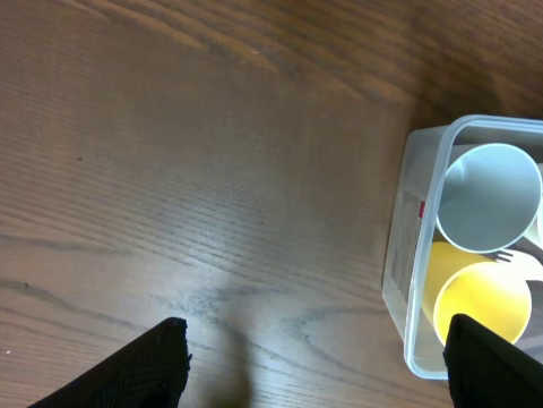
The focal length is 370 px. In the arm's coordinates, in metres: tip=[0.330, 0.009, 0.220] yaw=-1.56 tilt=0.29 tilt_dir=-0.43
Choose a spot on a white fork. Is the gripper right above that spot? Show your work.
White fork: pixel (524, 261)
Where the gripper would land: (274, 190)
Offset right in the picture: about 0.244 m
Offset up in the picture: about -0.072 m
Picture right, in the arm's axes = (cos(yaw), sin(yaw)) = (cos(-1.56), sin(-1.56)) = (0.011, -1.000)
Picture up, in the arm's axes = (-sin(yaw), cos(yaw)) = (1.000, 0.011)
Move = offset right * picture right + offset up * picture up = 0.244 * (0.011, -1.000) + (-0.072) * (1.000, 0.011) = (-0.069, -0.245) m
Goal = tip + move = (0.330, 0.009) + (-0.069, -0.245) = (0.261, -0.236) m
Distance to move = sqrt((-0.069)^2 + (-0.245)^2) = 0.255 m
Lined up (within 0.02 m)? 0.255 >= 0.02, so no
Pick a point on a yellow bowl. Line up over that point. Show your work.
Yellow bowl: pixel (476, 288)
Where the gripper would land: (274, 190)
Offset right in the picture: about 0.146 m
Offset up in the picture: about -0.063 m
Picture right, in the arm's axes = (cos(yaw), sin(yaw)) = (cos(-1.56), sin(-1.56)) = (0.011, -1.000)
Picture up, in the arm's axes = (-sin(yaw), cos(yaw)) = (1.000, 0.011)
Move = offset right * picture right + offset up * picture up = 0.146 * (0.011, -1.000) + (-0.063) * (1.000, 0.011) = (-0.061, -0.147) m
Goal = tip + move = (0.330, 0.009) + (-0.061, -0.147) = (0.269, -0.138) m
Distance to move = sqrt((-0.061)^2 + (-0.147)^2) = 0.159 m
Lined up before moving (within 0.02 m)? 0.159 >= 0.02, so no
